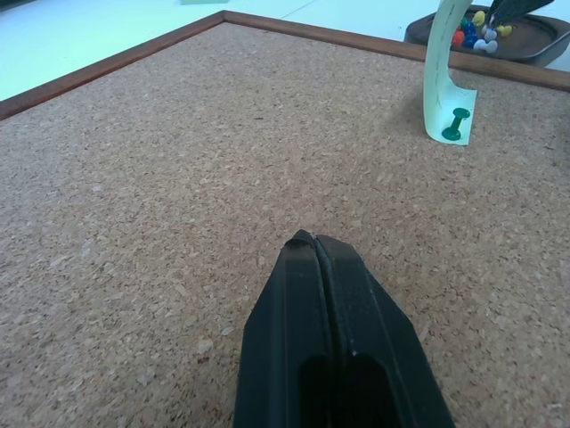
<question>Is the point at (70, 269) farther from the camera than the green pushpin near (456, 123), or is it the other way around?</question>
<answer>The green pushpin near (456, 123)</answer>
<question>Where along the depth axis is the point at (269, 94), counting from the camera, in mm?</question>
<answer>About 189 mm</answer>
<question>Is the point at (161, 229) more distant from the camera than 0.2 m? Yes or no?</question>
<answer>No</answer>
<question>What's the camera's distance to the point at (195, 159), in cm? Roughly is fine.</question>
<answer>About 15 cm</answer>
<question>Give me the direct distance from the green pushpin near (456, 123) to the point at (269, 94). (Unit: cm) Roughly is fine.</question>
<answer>About 9 cm</answer>
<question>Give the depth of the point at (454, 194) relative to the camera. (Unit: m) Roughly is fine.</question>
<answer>About 0.13 m</answer>
